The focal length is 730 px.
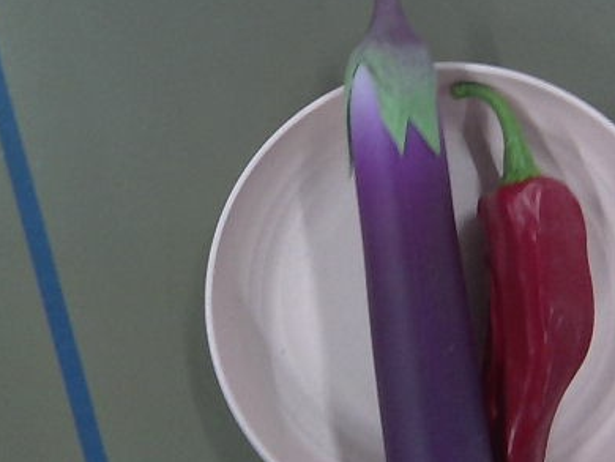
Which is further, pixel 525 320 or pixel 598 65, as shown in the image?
pixel 598 65

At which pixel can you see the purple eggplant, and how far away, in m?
(420,344), 0.270 m

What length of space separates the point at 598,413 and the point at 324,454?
0.118 meters

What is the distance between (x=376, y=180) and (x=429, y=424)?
0.308 feet

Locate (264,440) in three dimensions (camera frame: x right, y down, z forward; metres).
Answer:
(-0.017, 0.086, 0.303)

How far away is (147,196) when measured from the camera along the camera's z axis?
1.144 feet

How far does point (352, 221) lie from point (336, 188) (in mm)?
17

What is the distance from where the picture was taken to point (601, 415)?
0.304 metres

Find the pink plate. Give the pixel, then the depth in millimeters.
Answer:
(287, 330), 332 millimeters

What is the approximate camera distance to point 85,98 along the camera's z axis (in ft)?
1.157

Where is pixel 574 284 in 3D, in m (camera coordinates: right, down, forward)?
(0.110, 0.022, 0.296)

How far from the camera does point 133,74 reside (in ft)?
1.149

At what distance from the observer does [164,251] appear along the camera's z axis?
0.347 metres

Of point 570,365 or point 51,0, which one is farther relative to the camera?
point 51,0

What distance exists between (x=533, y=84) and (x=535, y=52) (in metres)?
0.026

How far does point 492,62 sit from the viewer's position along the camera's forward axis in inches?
12.94

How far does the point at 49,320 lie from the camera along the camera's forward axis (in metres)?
0.354

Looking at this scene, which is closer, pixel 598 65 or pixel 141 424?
pixel 598 65

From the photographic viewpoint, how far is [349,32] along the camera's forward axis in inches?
13.30
